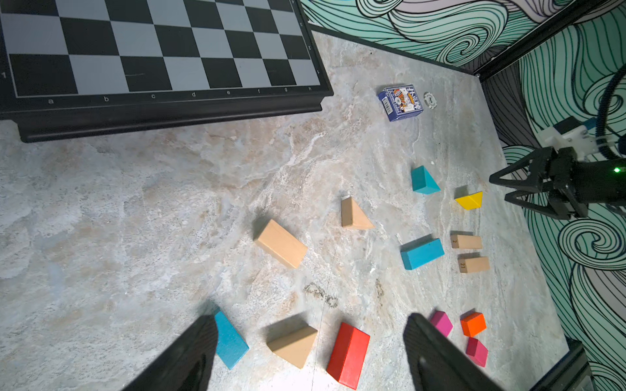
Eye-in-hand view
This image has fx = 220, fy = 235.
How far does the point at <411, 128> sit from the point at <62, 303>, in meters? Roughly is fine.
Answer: about 0.56 meters
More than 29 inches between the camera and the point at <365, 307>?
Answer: no
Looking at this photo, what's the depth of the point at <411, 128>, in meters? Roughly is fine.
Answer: about 0.46 meters
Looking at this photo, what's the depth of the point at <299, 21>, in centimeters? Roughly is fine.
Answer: about 34 centimeters
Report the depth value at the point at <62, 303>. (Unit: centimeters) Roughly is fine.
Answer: about 20 centimeters
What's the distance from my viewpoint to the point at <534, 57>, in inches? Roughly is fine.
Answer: about 23 inches
